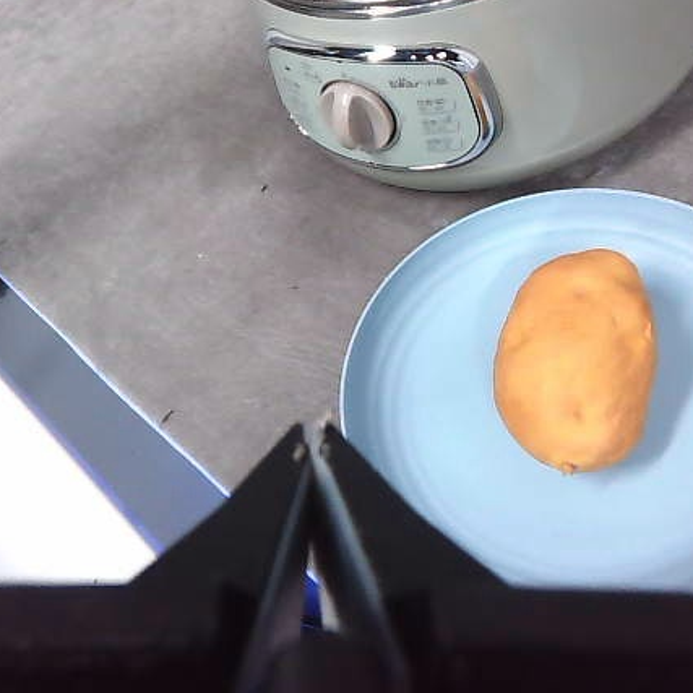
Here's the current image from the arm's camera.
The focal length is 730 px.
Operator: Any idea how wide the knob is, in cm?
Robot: 4 cm
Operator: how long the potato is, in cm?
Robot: 9 cm
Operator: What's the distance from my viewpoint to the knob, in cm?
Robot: 35 cm
